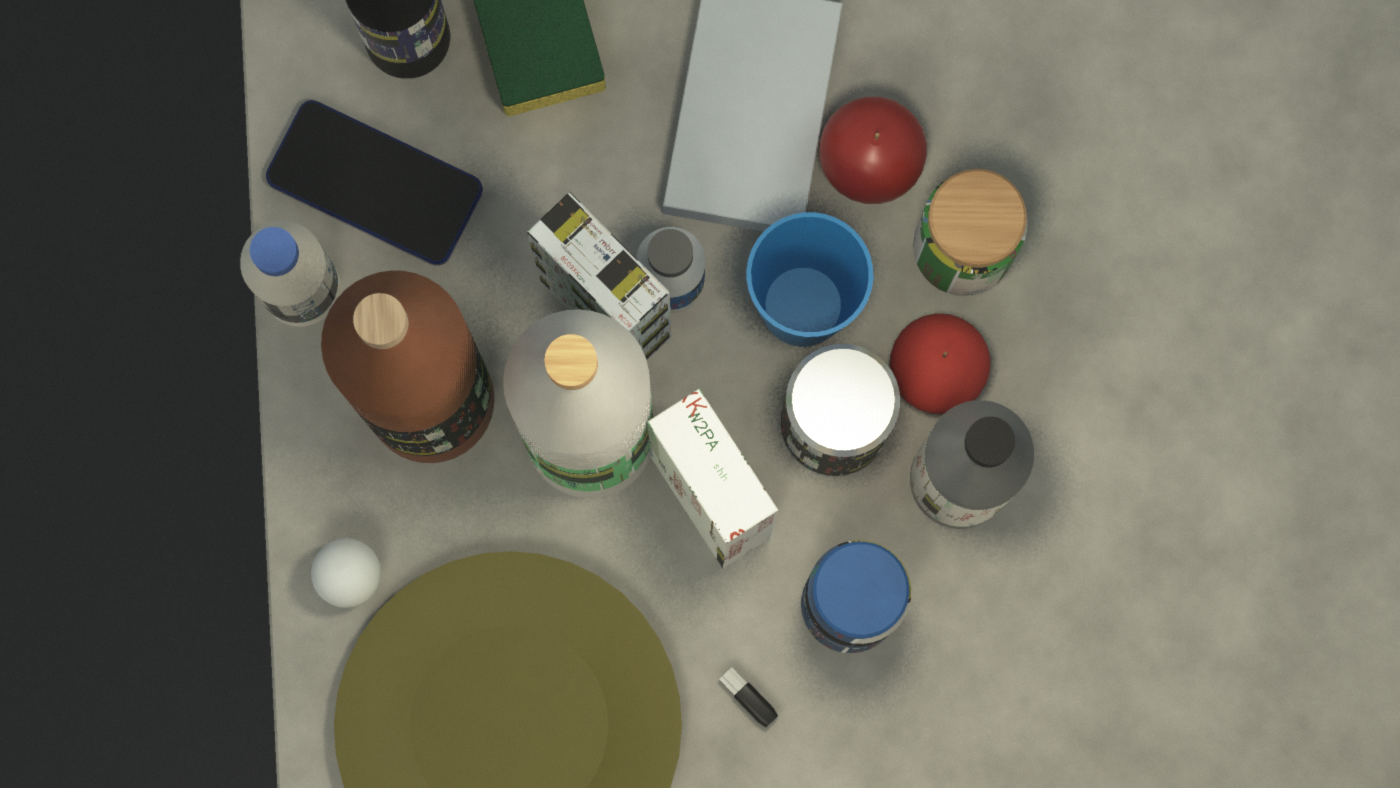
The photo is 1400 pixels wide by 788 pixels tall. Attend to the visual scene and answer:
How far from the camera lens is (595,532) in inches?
73.23

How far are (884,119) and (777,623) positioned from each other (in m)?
0.348

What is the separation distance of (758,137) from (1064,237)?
0.734 feet

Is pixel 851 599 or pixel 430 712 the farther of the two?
pixel 430 712

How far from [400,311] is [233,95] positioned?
49.86 inches

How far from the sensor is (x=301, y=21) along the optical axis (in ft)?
6.279

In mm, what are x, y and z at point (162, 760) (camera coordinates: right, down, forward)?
(-525, 358, 2669)

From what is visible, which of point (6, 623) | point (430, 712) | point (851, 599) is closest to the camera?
point (851, 599)

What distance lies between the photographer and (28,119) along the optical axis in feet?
9.073

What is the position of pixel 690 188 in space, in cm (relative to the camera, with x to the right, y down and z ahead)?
(-0.7, -14.1, 186.9)

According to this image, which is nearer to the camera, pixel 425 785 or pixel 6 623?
pixel 425 785

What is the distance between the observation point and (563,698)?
183.9cm

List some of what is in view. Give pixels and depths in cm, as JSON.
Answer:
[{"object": "bottle", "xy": [581, 401], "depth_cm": 159.2}, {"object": "box", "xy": [752, 111], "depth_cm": 187.7}]

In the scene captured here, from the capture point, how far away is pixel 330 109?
1896mm

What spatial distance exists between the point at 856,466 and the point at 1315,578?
12.77 inches

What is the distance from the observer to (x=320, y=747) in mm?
1838

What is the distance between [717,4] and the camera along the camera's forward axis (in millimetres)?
1889

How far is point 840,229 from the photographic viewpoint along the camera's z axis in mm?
1786
